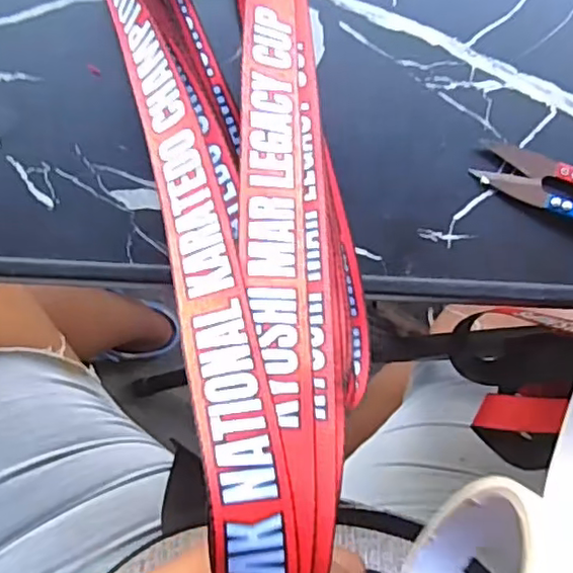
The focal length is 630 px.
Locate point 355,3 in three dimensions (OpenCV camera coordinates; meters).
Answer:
(0.032, -0.131, 0.297)

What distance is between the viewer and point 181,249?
0.737 feet

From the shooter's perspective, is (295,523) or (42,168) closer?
(295,523)

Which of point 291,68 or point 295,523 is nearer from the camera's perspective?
point 295,523

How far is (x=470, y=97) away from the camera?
0.961ft

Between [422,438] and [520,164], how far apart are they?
0.330 meters

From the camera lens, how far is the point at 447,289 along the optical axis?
10.91 inches

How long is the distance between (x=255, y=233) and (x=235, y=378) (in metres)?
0.055

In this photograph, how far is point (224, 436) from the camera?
0.613ft

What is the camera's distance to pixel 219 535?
0.174m

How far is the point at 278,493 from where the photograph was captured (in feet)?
0.598

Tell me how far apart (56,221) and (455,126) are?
18.1 centimetres

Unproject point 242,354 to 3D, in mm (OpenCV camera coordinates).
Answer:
(-14, 22, 201)

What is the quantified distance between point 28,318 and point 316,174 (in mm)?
334

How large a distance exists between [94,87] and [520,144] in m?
0.193

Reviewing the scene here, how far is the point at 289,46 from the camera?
0.263m

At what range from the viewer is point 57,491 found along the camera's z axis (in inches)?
17.56

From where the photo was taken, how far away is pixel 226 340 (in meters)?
0.205

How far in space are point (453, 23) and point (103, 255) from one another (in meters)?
0.193

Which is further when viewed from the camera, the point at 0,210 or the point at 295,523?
the point at 0,210

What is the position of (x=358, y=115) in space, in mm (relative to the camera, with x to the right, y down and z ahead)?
(32, -77, 288)
